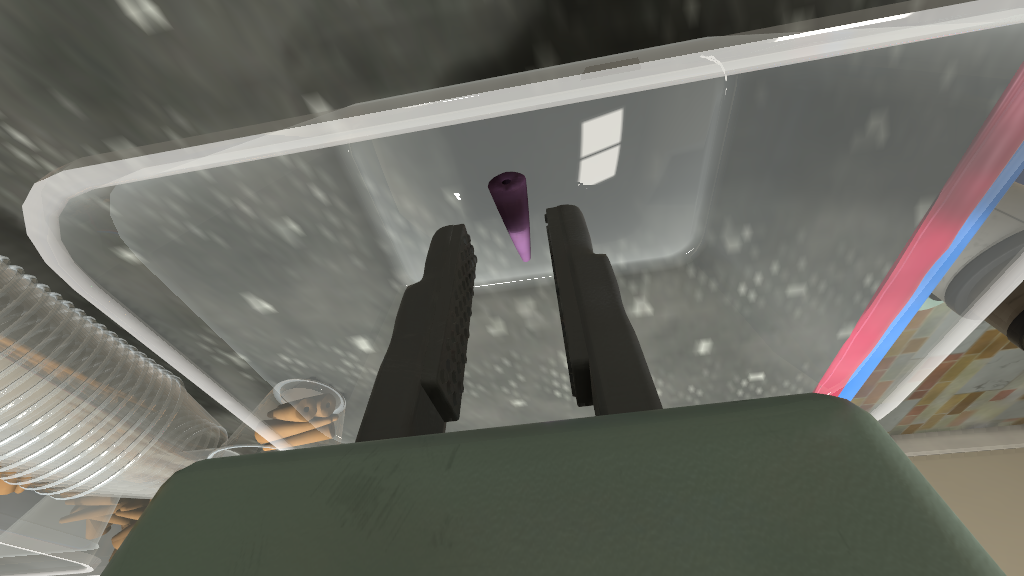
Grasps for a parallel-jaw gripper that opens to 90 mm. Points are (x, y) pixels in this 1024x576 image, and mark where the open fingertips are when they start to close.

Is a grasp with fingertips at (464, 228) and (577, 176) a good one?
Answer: Yes

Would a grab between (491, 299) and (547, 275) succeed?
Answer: No

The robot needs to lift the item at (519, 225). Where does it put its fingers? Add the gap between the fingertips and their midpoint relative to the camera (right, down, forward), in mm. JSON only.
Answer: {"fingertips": [[480, 228], [563, 200]], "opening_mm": 35, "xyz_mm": [4, -29, 144]}

